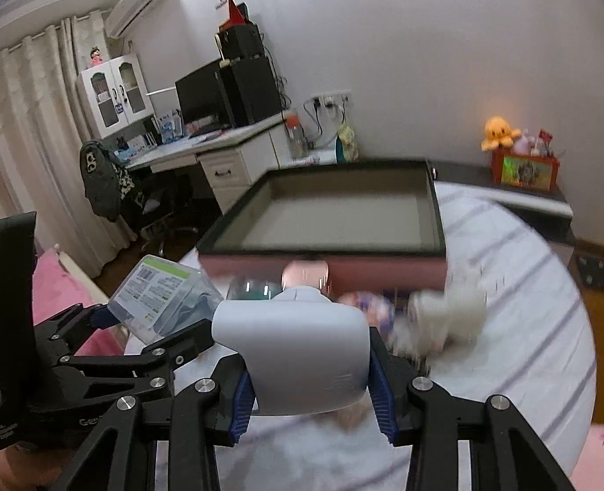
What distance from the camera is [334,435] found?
16.2cm

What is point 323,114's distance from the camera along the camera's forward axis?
142.0 centimetres

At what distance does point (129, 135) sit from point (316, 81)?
1.822 metres

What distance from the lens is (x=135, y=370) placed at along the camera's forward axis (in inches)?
4.11

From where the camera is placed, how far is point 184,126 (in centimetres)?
194.8

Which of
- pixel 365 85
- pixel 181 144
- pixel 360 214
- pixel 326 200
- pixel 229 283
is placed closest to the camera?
pixel 229 283

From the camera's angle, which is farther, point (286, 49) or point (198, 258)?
point (286, 49)

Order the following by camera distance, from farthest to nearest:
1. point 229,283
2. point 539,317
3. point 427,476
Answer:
point 229,283, point 539,317, point 427,476

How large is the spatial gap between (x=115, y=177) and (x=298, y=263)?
5.974 feet

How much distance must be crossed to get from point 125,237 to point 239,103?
1814 millimetres

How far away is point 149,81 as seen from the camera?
1859 mm

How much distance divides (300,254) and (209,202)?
2380 mm

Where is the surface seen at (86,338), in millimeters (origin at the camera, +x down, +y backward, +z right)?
(64, -146, -160)

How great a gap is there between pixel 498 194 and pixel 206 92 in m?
1.722

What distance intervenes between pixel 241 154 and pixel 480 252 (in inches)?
45.11

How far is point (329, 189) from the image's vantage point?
0.462 m

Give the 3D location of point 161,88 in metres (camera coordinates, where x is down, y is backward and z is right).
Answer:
(-1.374, -1.853, -1.211)

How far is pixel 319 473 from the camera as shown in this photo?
0.458ft

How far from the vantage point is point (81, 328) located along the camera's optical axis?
0.469 feet

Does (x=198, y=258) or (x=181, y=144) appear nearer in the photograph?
(x=198, y=258)

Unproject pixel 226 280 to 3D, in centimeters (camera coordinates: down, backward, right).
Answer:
(4.1, -31.2, -8.9)

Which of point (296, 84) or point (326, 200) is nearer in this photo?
point (326, 200)

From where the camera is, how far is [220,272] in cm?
32.3
